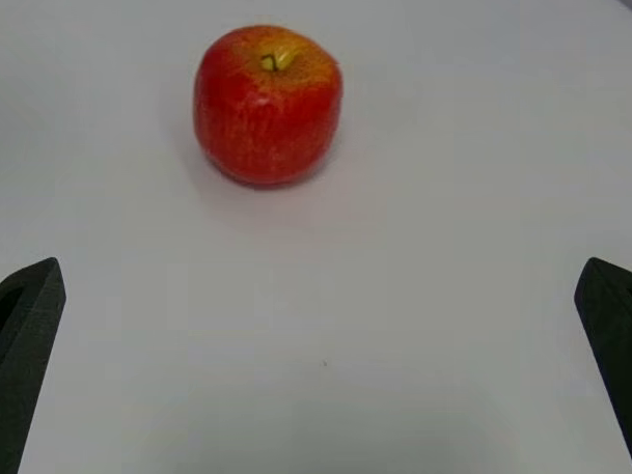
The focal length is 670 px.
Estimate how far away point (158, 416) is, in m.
0.286
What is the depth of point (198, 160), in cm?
37.9
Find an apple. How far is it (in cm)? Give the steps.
Position in the image: (270, 78)
Edge pixels: (257, 185), (275, 26)
Span in pixels = sqrt((275 - 257)**2 + (185 - 26)**2) = 160 px
True span ~ 7.9 cm
Depth = focal length * true span / span in pixels = 670 * 7.9 / 160 = 33.1 cm
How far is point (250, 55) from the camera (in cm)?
32.4
